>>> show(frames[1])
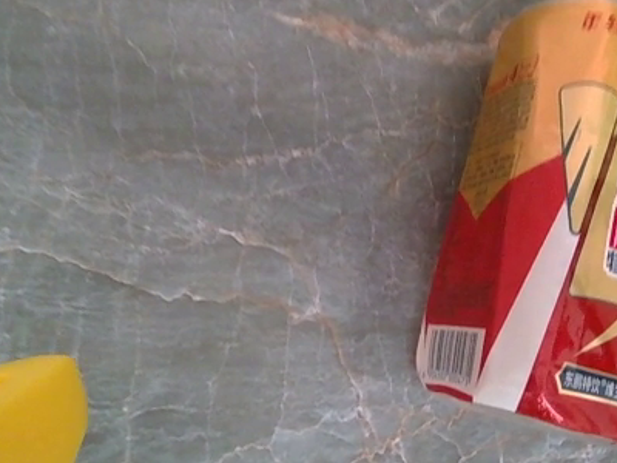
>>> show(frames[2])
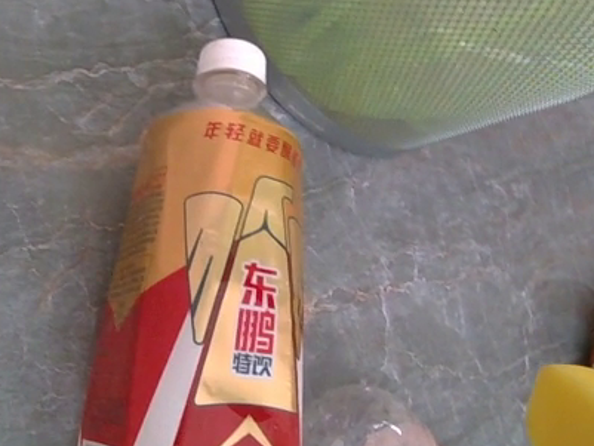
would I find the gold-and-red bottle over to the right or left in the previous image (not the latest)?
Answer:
right
